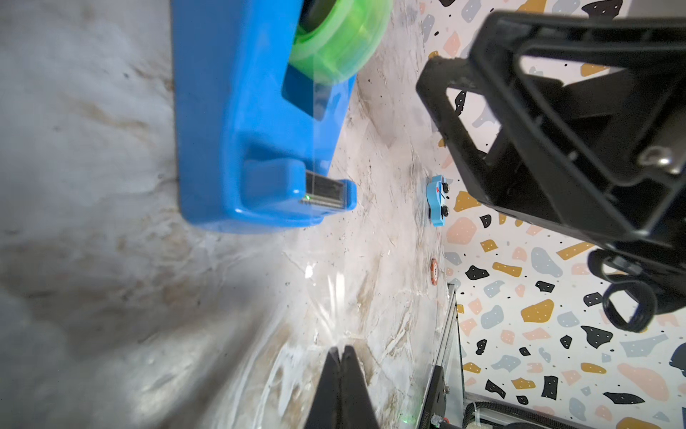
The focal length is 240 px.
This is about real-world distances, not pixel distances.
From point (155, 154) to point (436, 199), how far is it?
36.1 cm

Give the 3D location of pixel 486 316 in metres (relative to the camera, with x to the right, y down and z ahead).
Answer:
(0.343, 0.202, 0.556)

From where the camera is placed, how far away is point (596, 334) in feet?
1.541

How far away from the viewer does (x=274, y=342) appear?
0.112 m

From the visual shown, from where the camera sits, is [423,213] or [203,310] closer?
[203,310]

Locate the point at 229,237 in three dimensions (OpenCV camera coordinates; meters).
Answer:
(-0.043, 0.005, 0.094)

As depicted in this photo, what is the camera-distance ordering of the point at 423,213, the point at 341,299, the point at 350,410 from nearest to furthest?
the point at 350,410
the point at 341,299
the point at 423,213

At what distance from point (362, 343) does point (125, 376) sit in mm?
144

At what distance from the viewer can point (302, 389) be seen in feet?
0.414

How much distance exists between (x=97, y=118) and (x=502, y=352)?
73.1 cm

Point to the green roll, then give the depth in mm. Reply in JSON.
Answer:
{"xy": [334, 44], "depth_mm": 74}

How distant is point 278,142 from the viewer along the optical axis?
0.246 feet

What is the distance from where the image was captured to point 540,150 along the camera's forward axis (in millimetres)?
76

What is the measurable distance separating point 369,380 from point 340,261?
9.9 centimetres

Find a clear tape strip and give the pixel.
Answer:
(319, 282)

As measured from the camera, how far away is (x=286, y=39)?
0.069 metres

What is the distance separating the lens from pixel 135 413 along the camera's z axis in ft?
0.226

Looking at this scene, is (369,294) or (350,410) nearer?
(350,410)

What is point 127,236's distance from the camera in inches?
2.68
